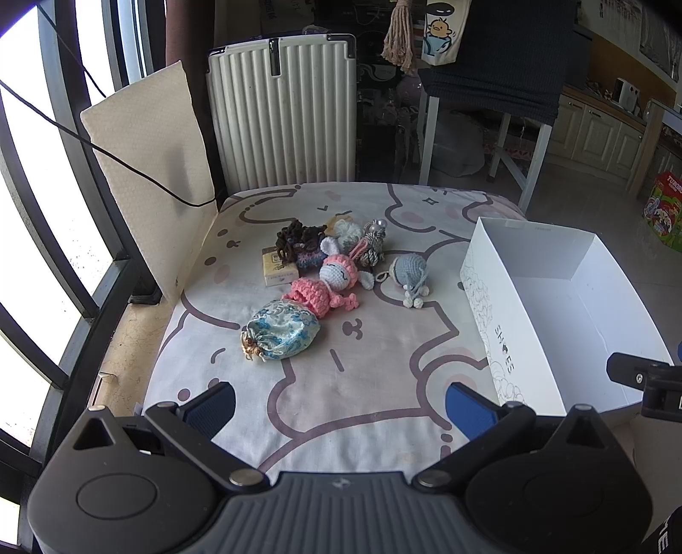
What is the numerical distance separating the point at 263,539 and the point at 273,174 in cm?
81.4

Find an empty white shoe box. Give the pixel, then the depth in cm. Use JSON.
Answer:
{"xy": [503, 341], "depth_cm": 35.6}

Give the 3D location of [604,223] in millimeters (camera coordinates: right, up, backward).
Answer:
(1191, 397, -1024)

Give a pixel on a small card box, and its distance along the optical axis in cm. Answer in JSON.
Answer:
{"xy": [278, 272], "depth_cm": 49.0}

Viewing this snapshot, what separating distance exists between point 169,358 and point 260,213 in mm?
373

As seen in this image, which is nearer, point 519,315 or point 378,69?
point 519,315

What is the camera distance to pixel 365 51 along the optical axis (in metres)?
1.022

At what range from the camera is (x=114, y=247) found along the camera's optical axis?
47.0cm

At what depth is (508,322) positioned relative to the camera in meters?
0.344

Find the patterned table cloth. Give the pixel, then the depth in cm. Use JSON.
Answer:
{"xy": [375, 353], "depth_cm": 41.7}

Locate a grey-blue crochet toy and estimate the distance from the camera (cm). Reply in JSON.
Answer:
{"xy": [410, 275], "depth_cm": 46.0}

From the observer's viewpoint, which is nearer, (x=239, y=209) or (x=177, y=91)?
(x=177, y=91)

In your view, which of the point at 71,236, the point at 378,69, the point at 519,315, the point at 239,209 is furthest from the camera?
the point at 378,69

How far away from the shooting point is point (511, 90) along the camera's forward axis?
0.583 metres

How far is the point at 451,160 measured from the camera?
1.114 m

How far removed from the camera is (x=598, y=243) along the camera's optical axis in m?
0.424

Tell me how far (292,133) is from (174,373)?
57.9cm

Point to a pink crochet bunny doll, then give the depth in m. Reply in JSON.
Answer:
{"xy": [328, 284], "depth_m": 0.455}

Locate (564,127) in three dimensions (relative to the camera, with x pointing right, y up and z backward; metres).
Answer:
(1.259, 1.036, -1.226)

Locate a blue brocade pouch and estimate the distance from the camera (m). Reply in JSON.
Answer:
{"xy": [281, 335], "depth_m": 0.413}

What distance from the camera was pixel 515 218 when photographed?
658 millimetres

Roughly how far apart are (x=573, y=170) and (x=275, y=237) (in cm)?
186.9

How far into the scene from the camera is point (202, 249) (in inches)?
23.21
